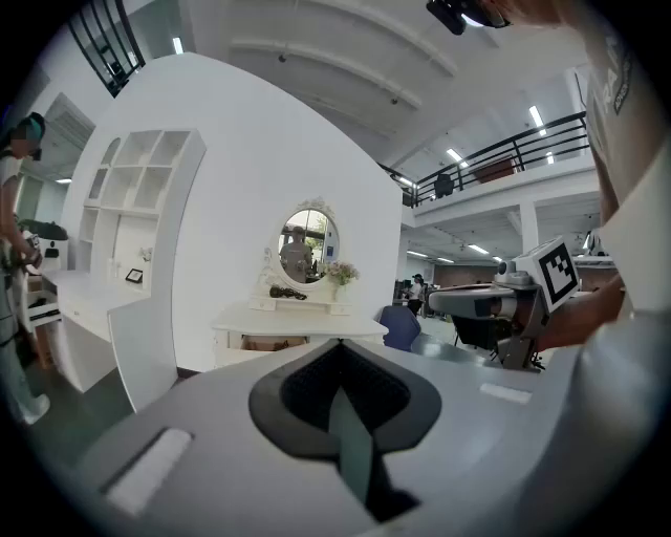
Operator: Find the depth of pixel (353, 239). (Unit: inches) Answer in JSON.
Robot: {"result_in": 51.2}
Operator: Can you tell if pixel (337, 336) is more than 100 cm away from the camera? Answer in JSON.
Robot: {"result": false}
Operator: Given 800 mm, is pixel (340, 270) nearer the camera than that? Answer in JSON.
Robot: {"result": false}
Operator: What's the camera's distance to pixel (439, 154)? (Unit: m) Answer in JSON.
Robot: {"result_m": 3.983}
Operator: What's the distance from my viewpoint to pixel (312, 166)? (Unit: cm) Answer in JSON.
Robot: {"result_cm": 115.1}
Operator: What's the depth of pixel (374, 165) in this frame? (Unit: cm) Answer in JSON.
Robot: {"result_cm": 139.4}
